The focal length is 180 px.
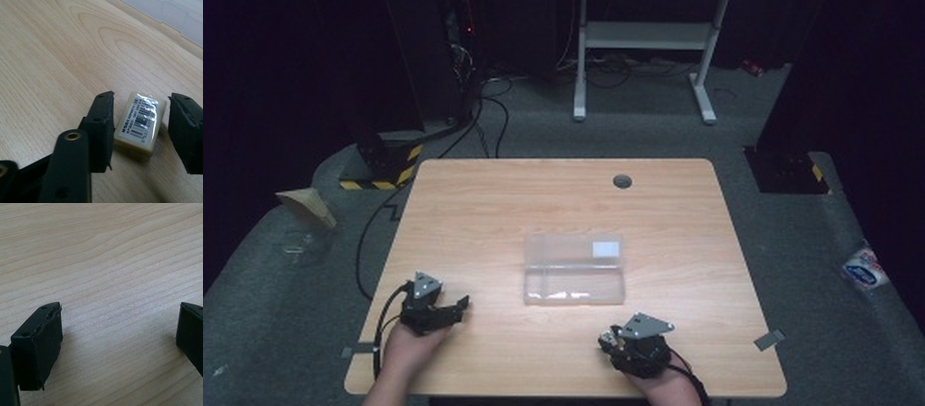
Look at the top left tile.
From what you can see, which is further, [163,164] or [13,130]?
[13,130]

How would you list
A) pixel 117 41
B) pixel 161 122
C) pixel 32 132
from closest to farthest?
pixel 161 122, pixel 32 132, pixel 117 41

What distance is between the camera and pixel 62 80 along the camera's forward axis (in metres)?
0.14

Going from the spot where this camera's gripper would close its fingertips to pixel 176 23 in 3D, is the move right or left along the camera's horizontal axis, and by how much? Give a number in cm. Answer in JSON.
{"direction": "right", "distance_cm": 4.1}

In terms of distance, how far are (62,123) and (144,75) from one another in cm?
6.5

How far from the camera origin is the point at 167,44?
5.60 inches

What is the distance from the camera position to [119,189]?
95 millimetres

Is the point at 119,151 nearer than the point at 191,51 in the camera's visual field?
Yes

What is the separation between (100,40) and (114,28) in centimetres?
1.8

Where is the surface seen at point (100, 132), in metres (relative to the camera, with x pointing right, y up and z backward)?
(0.000, -0.012, -0.070)

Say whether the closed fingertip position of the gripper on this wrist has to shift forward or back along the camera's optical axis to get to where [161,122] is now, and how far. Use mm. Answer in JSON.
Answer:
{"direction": "back", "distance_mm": 22}

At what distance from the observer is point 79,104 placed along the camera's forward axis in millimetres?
126

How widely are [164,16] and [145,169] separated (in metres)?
0.13

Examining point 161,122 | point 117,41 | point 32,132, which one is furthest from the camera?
point 117,41

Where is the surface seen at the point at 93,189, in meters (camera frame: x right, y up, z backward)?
(-0.004, -0.046, -0.097)

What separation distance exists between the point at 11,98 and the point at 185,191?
12.5cm

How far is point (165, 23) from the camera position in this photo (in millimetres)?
154

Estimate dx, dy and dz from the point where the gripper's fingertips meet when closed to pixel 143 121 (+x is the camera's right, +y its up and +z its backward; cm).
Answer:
(-0.3, -0.3, 2.1)

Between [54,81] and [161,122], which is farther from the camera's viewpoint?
[54,81]

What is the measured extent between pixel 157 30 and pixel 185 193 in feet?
0.41

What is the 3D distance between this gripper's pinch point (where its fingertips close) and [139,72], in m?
0.04

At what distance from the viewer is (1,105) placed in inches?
5.29

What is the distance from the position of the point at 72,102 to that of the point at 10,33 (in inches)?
3.79

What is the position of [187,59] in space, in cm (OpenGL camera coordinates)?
(6.5, 3.2, -13.2)

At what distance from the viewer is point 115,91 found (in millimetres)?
127

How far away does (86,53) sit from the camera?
0.15 meters

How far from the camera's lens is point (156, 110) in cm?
9.1
